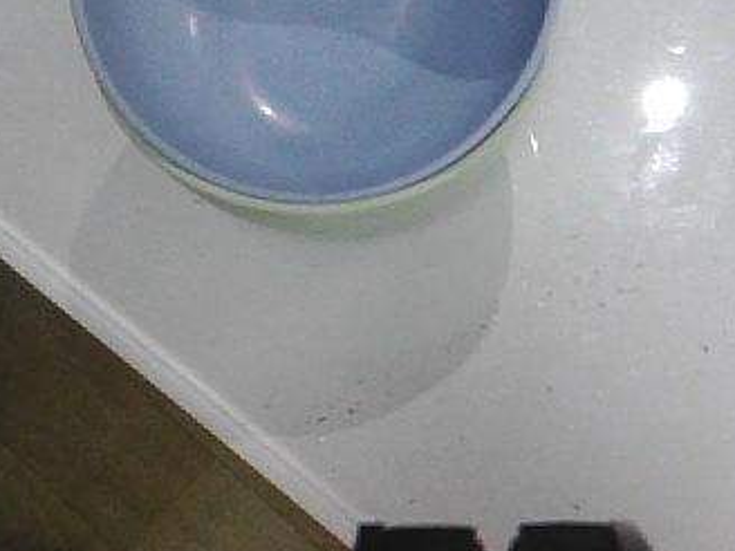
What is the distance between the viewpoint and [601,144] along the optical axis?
14.37 inches

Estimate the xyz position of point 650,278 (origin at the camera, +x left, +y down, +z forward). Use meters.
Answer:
(-0.090, 0.001, 0.345)

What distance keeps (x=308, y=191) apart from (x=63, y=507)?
2.643ft

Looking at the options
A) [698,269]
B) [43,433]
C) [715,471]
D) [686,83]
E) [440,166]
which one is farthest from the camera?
[43,433]

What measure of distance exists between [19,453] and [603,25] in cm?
85.2

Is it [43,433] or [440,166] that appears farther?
[43,433]

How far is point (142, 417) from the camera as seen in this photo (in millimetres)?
1075

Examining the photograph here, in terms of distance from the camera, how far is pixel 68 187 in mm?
378

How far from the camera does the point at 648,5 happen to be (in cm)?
38.5

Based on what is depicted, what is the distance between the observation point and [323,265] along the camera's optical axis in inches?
14.09

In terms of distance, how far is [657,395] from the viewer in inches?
12.98

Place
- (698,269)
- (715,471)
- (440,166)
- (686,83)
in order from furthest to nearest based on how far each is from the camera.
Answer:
(686,83) > (698,269) > (715,471) > (440,166)

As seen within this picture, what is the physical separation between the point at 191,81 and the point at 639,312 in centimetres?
15.8

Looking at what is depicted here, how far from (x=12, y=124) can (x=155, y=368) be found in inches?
4.06

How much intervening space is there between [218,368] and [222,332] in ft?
0.039

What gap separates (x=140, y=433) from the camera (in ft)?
3.539

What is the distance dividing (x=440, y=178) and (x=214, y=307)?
9.6 cm

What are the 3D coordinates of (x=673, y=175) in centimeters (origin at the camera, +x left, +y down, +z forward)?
(-10.1, -3.3, 35.8)

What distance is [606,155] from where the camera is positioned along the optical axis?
1.192ft

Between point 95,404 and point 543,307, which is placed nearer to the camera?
point 543,307

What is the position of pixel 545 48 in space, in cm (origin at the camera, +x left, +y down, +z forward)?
(-4.8, -6.2, 29.9)

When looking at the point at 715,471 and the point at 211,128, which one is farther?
the point at 211,128

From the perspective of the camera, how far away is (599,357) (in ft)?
1.103
